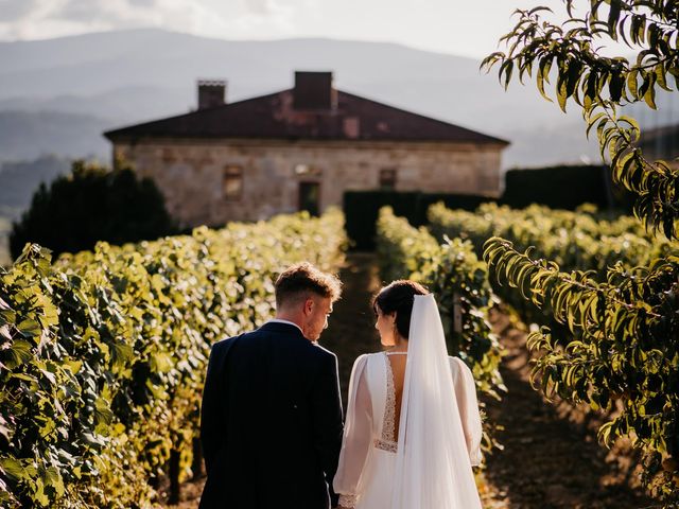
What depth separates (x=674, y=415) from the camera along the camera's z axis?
3160 mm

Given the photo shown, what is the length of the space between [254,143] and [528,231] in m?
27.7

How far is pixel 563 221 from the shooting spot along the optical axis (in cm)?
2028

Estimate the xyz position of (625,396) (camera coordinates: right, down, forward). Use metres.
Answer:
(1.11, 0.55, 3.43)

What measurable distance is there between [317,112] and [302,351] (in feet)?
128

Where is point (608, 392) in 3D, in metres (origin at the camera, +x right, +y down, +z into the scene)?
(1.03, 0.53, 3.39)

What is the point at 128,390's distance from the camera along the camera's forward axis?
578 cm

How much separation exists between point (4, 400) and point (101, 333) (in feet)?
5.00

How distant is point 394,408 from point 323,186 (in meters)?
37.5

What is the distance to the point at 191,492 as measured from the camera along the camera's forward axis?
7883mm

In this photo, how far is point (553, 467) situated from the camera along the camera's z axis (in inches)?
346

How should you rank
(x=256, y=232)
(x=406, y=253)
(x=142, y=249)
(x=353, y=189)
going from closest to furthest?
1. (x=142, y=249)
2. (x=406, y=253)
3. (x=256, y=232)
4. (x=353, y=189)

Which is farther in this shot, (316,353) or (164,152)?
(164,152)

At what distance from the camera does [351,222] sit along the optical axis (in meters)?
37.8

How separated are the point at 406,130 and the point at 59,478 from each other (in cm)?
3860

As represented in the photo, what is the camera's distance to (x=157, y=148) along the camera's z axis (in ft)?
135

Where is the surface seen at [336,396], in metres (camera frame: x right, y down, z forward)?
(-0.01, 0.62, 3.86)

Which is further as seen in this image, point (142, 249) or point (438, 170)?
point (438, 170)

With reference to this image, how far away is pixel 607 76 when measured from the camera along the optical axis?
3.15m

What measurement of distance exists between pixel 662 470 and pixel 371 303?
154 centimetres

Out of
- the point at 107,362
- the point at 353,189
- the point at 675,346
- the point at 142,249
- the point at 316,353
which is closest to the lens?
the point at 675,346

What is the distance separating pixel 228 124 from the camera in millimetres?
41719

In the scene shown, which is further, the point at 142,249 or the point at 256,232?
the point at 256,232
